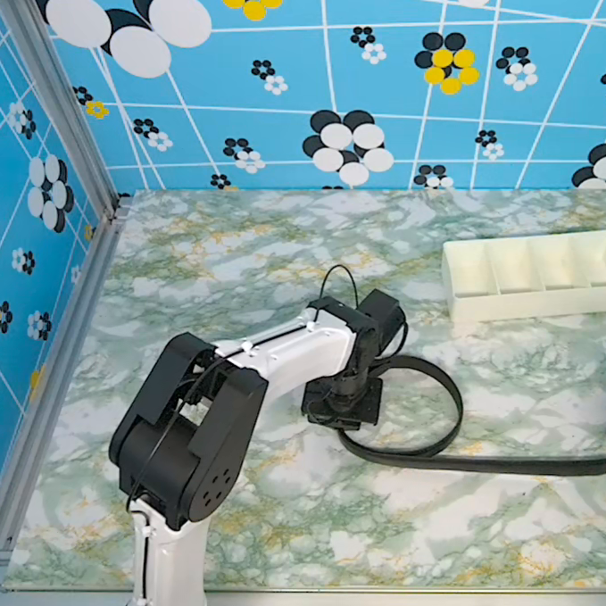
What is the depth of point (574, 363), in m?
1.014
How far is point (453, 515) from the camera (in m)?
0.871
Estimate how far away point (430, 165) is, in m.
1.219
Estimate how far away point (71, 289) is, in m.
1.157
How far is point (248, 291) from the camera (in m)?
1.102
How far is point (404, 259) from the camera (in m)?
1.154
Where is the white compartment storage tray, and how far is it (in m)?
(548, 274), 1.119 m
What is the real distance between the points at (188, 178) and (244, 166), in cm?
11.1
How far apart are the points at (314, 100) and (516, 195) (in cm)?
42.6
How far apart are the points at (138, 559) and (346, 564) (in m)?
0.321
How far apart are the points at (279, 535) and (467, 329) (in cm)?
41.9
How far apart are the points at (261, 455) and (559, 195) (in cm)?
71.7
